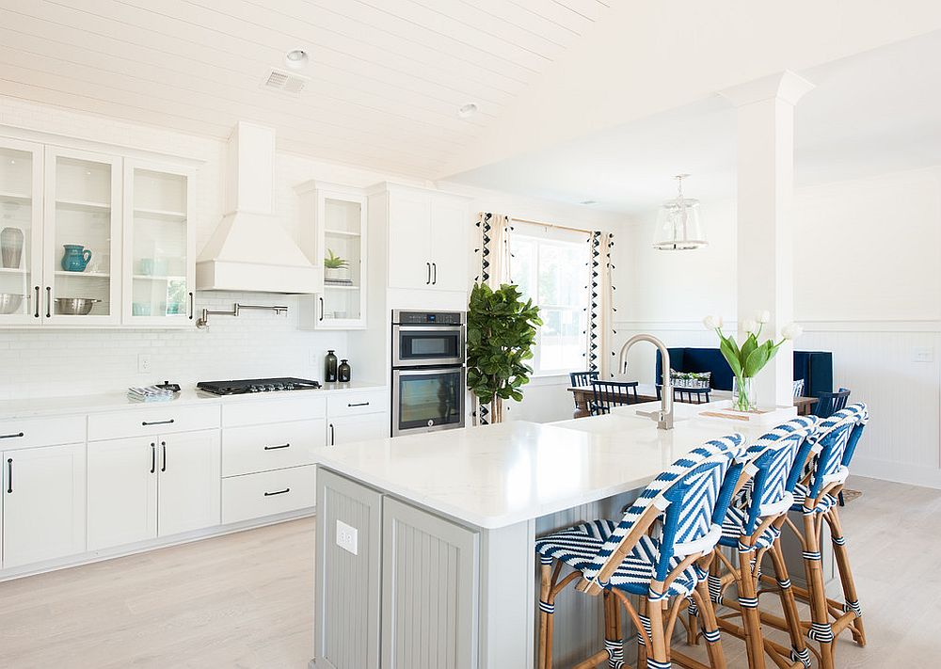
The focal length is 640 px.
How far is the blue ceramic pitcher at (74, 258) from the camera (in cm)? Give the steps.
Edge pixels: (61, 258), (91, 258)
Real size ≈ 18.2 cm
Apparent size = 91 - 61 = 30 px
Distance from the camera = focal length × real size / apparent size = 640 × 18.2 / 30 = 388.3 cm
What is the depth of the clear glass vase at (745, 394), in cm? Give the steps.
Edge pixels: (746, 378), (745, 412)
Real size ≈ 18.0 cm
Apparent size = √((746 - 745)² + (412 - 378)²) = 34 px
Distance from the camera = focal length × real size / apparent size = 640 × 18.0 / 34 = 338.8 cm
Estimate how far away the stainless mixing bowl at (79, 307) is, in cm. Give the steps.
Edge pixels: (54, 301), (98, 301)
Real size ≈ 26.8 cm
Apparent size = 98 - 54 = 44 px
Distance from the camera = focal length × real size / apparent size = 640 × 26.8 / 44 = 389.8 cm
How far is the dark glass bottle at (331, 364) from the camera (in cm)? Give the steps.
Edge pixels: (330, 350), (330, 382)
Real size ≈ 27.2 cm
Apparent size = 382 - 350 = 32 px
Distance from the camera = focal length × real size / apparent size = 640 × 27.2 / 32 = 544.0 cm
